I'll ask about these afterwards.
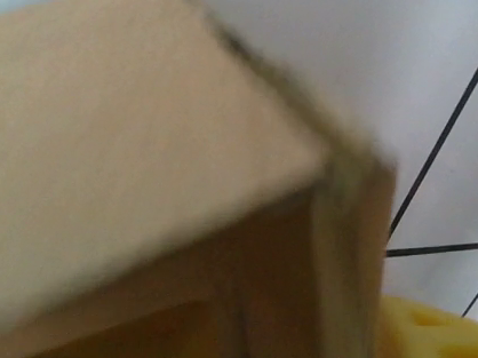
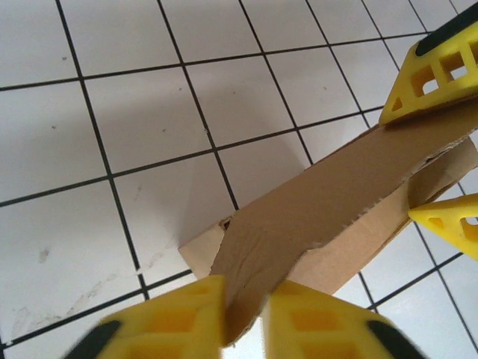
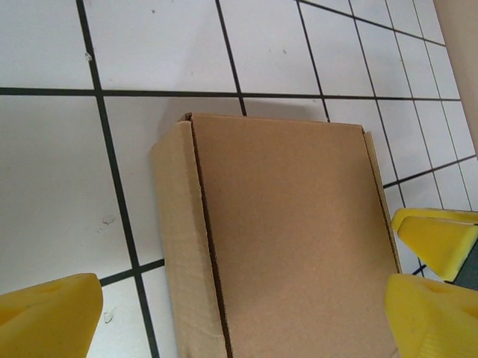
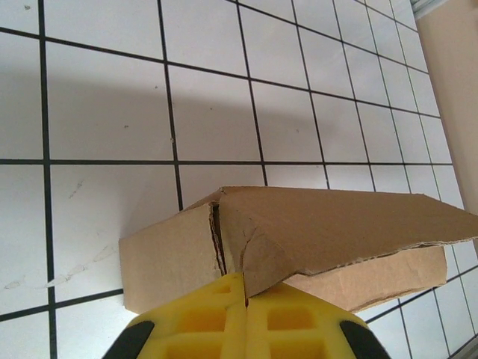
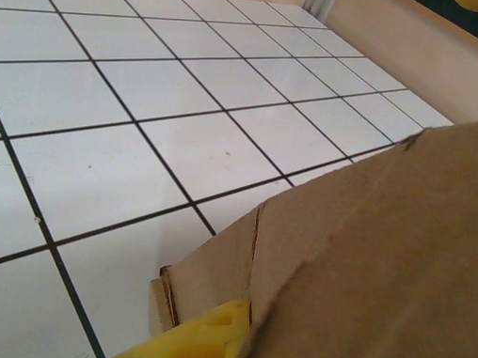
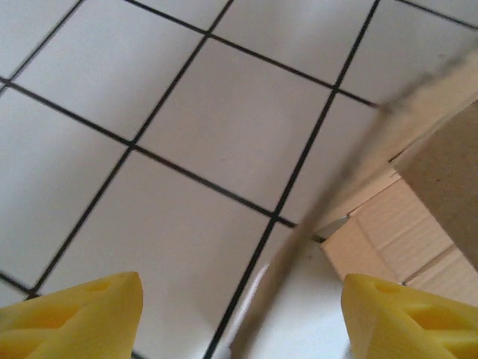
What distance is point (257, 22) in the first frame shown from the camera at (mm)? ~92 mm.
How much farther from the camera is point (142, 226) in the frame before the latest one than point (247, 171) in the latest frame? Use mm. 68 mm.
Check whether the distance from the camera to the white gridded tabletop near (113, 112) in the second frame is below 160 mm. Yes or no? No.
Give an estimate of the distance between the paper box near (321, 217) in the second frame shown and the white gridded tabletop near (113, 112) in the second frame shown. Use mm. ~242 mm.
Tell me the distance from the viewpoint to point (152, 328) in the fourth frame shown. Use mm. ~61 mm.
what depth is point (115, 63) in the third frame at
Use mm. ~172 mm.
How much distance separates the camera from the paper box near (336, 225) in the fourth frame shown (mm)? ~102 mm.
